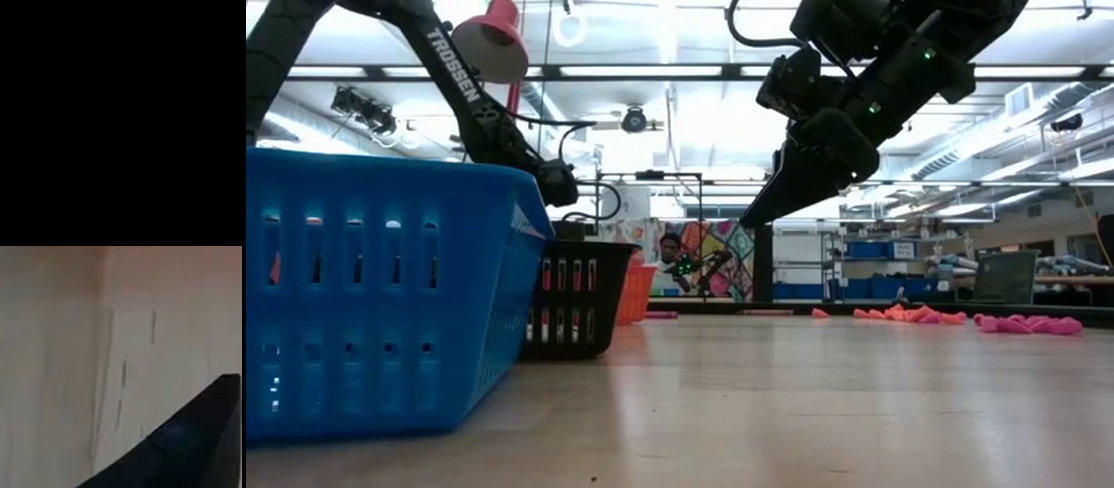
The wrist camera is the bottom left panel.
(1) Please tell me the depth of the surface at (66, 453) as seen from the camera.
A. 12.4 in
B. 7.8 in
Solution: B
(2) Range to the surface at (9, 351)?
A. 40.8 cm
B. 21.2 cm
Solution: B
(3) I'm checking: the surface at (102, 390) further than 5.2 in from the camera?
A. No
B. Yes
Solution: B
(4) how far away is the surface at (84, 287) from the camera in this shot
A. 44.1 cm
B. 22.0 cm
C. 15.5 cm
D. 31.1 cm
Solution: B
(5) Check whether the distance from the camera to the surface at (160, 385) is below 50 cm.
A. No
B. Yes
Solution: B
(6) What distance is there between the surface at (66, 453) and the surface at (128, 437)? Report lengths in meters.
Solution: 0.021 m
